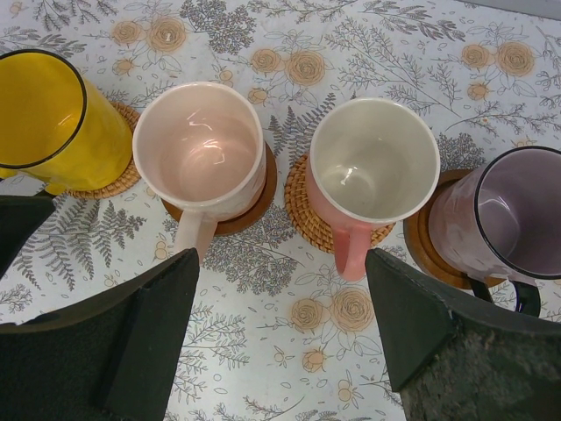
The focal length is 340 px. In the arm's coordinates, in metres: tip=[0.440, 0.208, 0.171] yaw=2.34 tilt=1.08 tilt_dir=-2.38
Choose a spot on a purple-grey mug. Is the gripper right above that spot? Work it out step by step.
Purple-grey mug: at (517, 210)
Where the gripper would land: (283, 271)
Gap right in the picture ≈ 0.201 m
Gap up in the picture ≈ 0.049 m
Picture right, in the arm's axes = (cos(yaw), sin(yaw)) = (cos(2.34), sin(2.34)) = (-0.696, 0.718)
Picture up, in the arm's axes = (-sin(yaw), cos(yaw)) = (-0.718, -0.696)
Move = gap right × picture right + gap up × picture up = 0.201 × (-0.696, 0.718) + 0.049 × (-0.718, -0.696) = (-0.175, 0.110) m
Target = tip + move = (0.440, 0.208) + (-0.175, 0.110) = (0.265, 0.318) m
Distance to move = √((-0.175)² + 0.110²) = 0.207 m
Lined up (within 0.02 m)? 0.207 ≥ 0.02, so no
